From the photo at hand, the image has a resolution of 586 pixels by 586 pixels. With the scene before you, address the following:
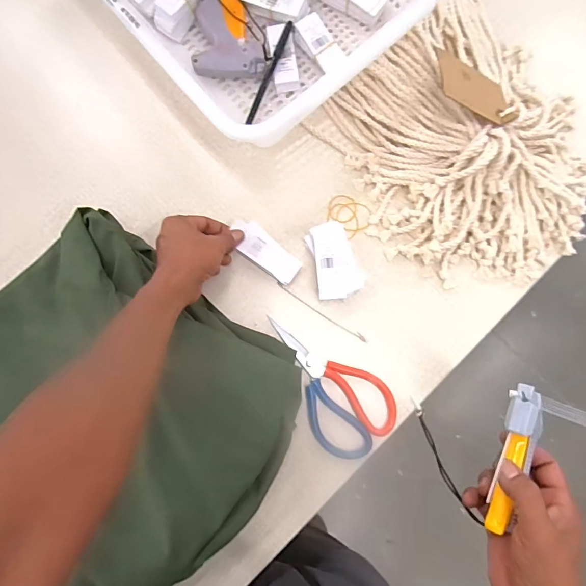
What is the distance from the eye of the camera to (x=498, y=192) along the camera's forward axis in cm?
48.7

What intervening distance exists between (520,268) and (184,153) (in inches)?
18.25

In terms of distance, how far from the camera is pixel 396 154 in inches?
20.71

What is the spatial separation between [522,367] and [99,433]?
1.339 m

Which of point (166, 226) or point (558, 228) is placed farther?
point (558, 228)

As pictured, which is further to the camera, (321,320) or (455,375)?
(455,375)

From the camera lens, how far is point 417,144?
1.690 feet

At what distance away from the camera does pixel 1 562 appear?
0.199 m

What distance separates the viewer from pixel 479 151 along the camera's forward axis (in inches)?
18.57

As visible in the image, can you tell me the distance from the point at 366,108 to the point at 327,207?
143mm

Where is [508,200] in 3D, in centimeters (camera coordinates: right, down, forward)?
(26.7, -11.5, 49.7)

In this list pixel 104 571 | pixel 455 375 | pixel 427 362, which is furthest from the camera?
pixel 455 375

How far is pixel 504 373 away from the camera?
50.57 inches

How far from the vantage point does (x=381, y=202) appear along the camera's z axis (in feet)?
1.714

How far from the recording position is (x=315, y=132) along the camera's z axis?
54.0 cm

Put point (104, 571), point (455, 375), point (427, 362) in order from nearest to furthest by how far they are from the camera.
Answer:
1. point (104, 571)
2. point (427, 362)
3. point (455, 375)

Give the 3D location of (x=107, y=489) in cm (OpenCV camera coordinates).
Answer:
(-12.1, 12.8, 26.1)

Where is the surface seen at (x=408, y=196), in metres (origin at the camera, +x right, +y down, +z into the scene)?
(0.151, -0.125, 0.520)

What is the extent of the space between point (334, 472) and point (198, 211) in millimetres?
365

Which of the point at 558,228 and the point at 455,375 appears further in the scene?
the point at 455,375

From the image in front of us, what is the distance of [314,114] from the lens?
21.39 inches

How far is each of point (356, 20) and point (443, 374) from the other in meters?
0.481

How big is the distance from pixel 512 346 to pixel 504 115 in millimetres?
1004
